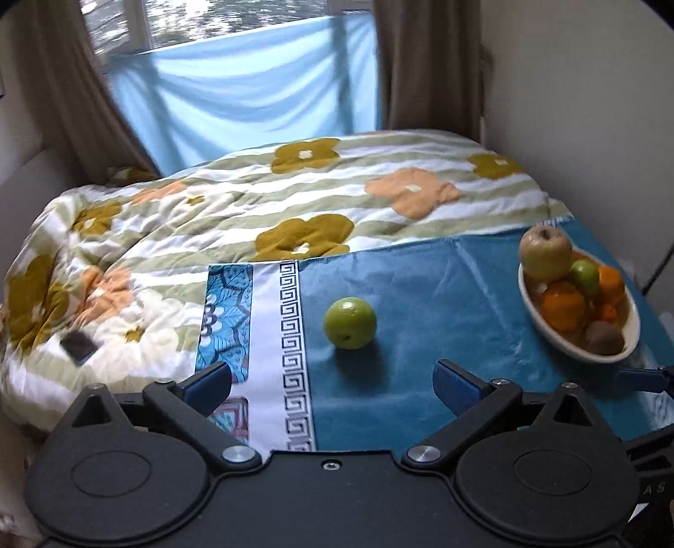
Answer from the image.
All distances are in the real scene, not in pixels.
From the spot at pixel (x=335, y=201) to the spot at pixel (x=438, y=210) it is 30.2cm.
In camera coordinates, the spot at pixel (x=206, y=335) has a depth of 36.6cm.
The spot at pixel (x=438, y=210) sits 85.1cm from the camera.
The spot at pixel (x=184, y=84) lies at roughly 116.7cm from the camera.
Taking depth into account, the spot at pixel (x=231, y=200) and the spot at pixel (x=511, y=151) are 123.7cm apart.
As far as I can tell, the spot at pixel (x=231, y=200) is 98.9cm from the camera.
The depth of the spot at pixel (x=511, y=151) is 118.4cm.
